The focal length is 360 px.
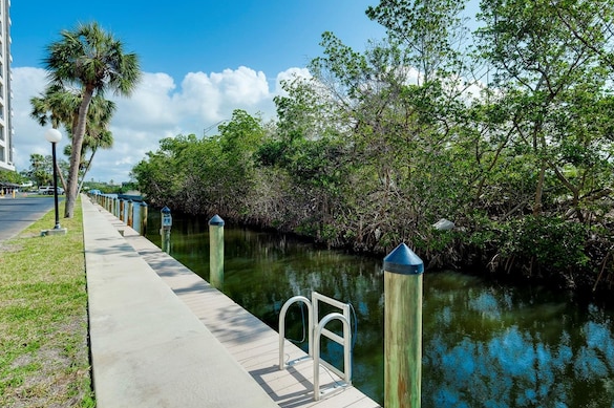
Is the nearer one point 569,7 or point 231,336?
point 231,336

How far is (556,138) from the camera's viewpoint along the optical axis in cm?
897

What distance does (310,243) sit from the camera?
15966mm

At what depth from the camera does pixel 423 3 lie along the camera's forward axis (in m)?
11.2

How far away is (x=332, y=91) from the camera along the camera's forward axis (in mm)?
13651

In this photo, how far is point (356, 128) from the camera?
13.2 meters

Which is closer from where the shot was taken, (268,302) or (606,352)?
(606,352)

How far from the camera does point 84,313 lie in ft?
14.2

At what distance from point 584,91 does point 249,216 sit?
17.7 metres

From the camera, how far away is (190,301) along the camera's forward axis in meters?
5.63

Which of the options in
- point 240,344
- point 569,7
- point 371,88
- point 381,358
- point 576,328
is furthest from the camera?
point 371,88

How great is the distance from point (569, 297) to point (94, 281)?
10.00 m

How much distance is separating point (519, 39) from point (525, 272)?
621 centimetres

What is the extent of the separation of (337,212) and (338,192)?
1620mm

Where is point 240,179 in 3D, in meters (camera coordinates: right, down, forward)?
(-4.13, -1.50, 22.11)

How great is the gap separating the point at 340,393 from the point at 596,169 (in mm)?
8135

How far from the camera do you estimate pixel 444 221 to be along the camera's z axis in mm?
10509

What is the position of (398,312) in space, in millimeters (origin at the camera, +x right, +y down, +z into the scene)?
(675, 803, 2689)

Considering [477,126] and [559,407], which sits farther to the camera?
[477,126]

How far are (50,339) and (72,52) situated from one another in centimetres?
1400

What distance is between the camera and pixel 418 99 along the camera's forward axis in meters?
10.4

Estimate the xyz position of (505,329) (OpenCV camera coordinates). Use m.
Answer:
(3.61, 2.30, 6.66)

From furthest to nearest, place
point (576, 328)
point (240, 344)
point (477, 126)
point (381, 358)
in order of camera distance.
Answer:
1. point (477, 126)
2. point (576, 328)
3. point (381, 358)
4. point (240, 344)
